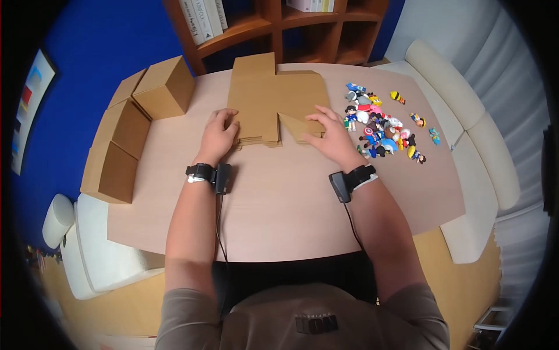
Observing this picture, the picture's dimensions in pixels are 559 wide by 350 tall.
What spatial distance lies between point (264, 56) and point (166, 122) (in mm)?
409

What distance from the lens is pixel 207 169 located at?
14.76 inches

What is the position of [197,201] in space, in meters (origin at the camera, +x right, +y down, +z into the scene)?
(-0.176, 0.062, 0.329)

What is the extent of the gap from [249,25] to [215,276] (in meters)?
0.883

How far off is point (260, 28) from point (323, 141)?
580mm

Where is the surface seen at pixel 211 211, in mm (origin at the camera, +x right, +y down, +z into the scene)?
(-158, 90, 358)

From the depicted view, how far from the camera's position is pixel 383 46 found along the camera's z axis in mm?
1274

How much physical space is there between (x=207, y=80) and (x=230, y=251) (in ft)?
2.040

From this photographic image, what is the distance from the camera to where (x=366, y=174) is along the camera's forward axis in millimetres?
355

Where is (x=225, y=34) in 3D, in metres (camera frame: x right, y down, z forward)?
(-0.240, -0.557, 0.547)

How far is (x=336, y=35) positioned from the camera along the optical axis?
768mm

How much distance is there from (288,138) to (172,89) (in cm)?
38.4

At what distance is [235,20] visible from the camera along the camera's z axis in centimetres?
55.0

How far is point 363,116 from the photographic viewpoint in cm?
46.5

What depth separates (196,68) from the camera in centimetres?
57.3

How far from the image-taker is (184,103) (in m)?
0.499

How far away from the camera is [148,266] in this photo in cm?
68.5
